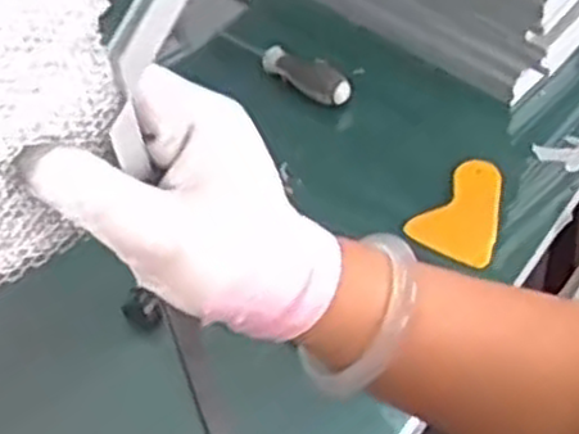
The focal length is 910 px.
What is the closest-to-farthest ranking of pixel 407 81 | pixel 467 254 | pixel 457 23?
1. pixel 467 254
2. pixel 457 23
3. pixel 407 81

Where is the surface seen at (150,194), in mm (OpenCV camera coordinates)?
(-49, -8, 347)

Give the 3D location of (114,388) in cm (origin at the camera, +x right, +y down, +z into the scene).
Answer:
(-13.0, 13.2, 73.9)

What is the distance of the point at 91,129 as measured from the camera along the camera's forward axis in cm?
33.6

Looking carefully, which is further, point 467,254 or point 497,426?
point 467,254

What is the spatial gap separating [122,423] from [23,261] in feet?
1.345

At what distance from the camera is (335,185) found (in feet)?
3.272

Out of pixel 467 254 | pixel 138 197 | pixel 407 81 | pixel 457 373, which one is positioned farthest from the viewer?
pixel 407 81

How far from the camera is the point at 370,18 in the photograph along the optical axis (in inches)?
33.91

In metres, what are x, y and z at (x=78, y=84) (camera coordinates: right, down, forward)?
(-0.068, -0.045, 0.323)

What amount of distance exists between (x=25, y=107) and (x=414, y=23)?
55.5 centimetres

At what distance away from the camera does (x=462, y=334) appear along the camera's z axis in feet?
1.313

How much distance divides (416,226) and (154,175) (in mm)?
385

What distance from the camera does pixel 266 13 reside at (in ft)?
3.170

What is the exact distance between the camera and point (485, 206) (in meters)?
0.714

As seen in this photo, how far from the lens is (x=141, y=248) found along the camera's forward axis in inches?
13.60

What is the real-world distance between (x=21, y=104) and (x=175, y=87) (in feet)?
0.176

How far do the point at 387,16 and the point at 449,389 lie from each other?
508 mm

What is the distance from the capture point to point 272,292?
371 mm

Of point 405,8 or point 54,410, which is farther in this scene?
point 405,8

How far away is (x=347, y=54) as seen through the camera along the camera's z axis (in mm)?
913

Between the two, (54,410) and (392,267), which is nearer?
(392,267)

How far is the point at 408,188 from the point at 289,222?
57.2 cm
